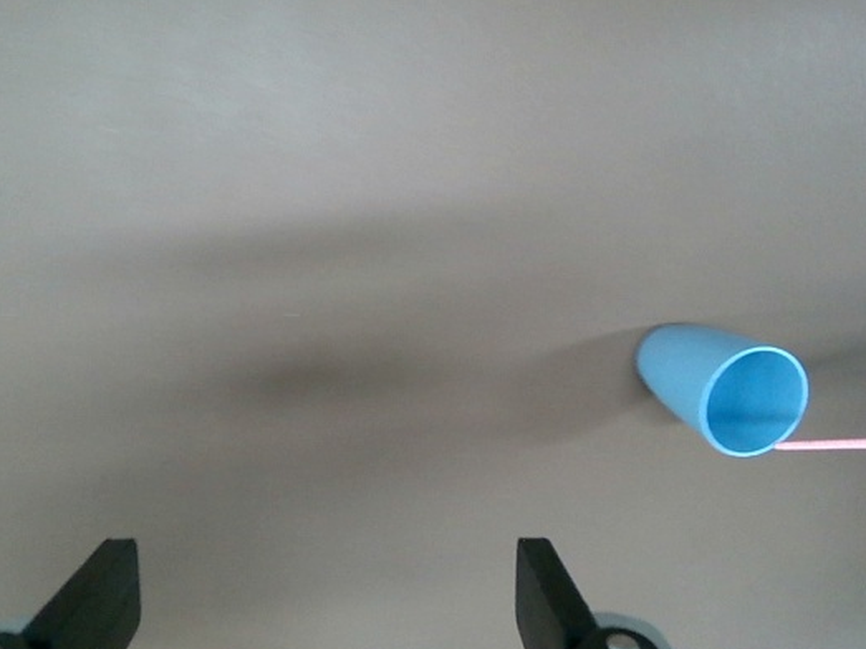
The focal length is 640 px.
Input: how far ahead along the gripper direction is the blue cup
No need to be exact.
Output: About 328 mm
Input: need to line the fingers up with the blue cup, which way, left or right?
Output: Right
